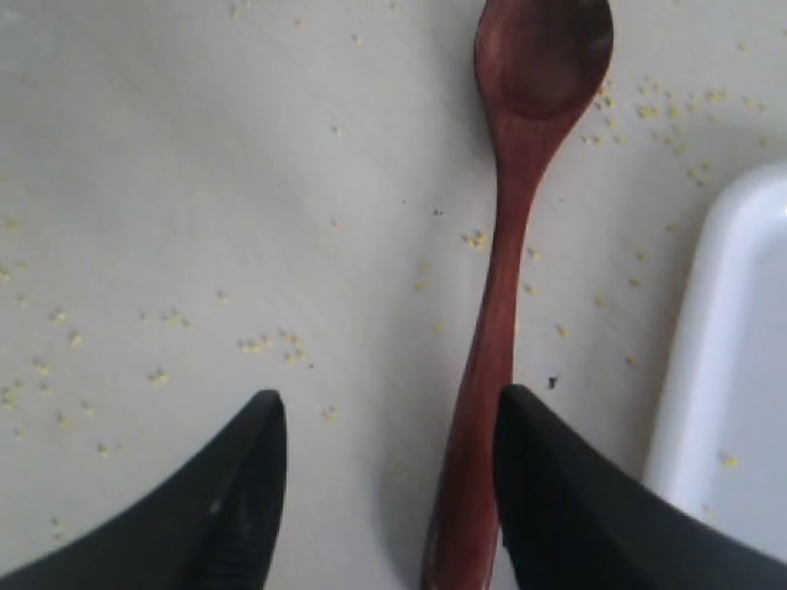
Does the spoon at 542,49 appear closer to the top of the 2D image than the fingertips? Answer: Yes
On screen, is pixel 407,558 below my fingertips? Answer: Yes
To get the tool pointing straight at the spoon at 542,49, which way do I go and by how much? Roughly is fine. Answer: 0.05 metres right and 0.07 metres up
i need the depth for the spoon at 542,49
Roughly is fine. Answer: Roughly 0.18 metres
